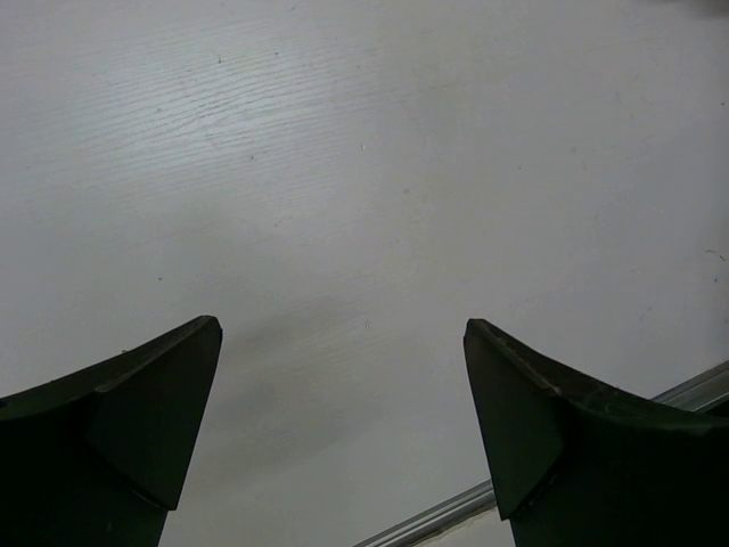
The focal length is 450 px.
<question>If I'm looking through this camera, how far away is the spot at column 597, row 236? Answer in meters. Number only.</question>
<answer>0.453</answer>
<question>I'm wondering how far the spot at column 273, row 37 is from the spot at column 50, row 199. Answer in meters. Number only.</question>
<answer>0.202</answer>
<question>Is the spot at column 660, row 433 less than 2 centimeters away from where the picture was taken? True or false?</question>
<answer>false</answer>
